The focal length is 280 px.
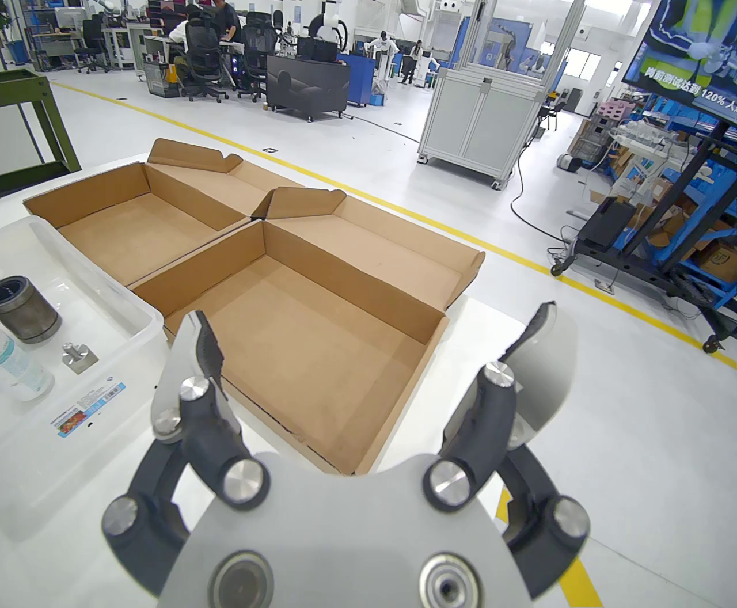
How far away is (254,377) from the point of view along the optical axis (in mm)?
326

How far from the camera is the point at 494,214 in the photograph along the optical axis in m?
2.085

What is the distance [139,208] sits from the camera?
529 millimetres

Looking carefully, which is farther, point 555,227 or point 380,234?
point 555,227

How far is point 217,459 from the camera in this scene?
0.066m

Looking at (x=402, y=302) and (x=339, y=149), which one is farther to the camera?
(x=339, y=149)

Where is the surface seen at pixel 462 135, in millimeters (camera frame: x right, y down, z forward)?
(883, -1332, 2298)

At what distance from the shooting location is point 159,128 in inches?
98.65

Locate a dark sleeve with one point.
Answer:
(25, 311)

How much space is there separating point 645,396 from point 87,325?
1.752m

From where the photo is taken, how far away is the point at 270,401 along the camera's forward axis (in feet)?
1.010

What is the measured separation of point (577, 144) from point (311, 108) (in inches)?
137.30

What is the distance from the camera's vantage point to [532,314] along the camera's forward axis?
52.23 inches

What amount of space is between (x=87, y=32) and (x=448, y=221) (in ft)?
20.375

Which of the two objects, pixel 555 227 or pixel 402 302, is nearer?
pixel 402 302

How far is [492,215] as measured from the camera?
2064 millimetres

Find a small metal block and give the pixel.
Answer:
(78,354)

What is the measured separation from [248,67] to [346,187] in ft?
9.330

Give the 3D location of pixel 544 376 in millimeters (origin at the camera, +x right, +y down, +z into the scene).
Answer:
(57, 26, 82)
